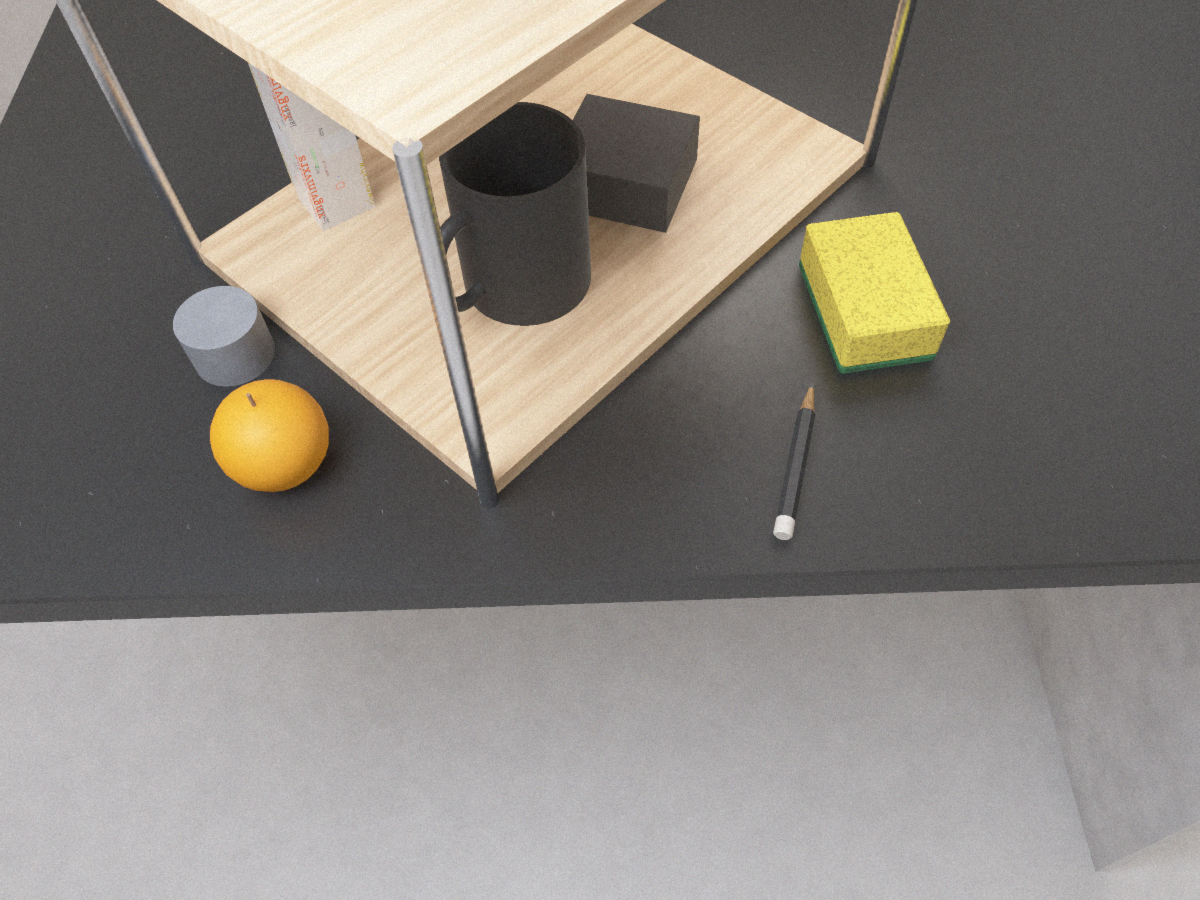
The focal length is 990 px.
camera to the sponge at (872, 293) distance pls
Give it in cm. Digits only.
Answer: 62.3
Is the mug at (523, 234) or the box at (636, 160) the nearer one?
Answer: mug
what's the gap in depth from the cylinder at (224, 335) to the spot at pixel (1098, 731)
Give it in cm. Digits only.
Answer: 65.9
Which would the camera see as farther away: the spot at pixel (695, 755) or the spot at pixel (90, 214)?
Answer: spot at pixel (695, 755)
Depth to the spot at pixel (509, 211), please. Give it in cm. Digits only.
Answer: 56.6
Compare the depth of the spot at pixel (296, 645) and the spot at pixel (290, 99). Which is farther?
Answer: spot at pixel (296, 645)
